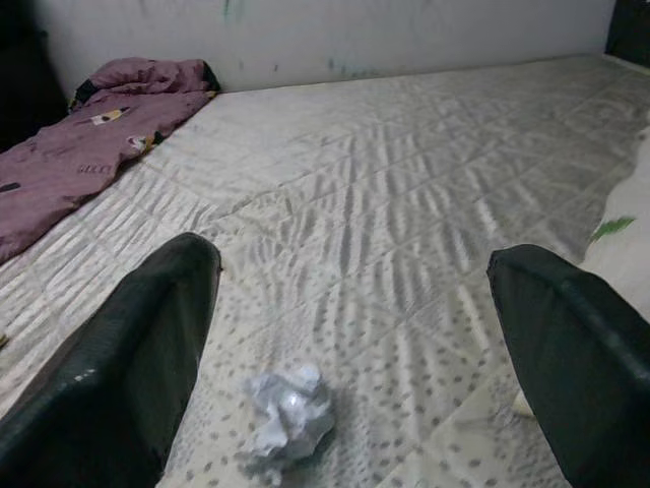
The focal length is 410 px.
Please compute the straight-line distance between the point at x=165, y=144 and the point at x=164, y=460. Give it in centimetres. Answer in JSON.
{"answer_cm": 104.4}
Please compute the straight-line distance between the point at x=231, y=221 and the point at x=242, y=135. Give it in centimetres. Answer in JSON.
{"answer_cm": 40.9}
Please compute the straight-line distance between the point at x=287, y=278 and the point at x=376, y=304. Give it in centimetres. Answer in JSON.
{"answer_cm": 11.9}
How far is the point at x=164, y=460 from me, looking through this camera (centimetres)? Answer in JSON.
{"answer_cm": 7.2}
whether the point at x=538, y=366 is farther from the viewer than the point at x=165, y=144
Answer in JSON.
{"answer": false}
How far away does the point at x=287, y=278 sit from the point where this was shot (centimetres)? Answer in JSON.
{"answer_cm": 51.0}
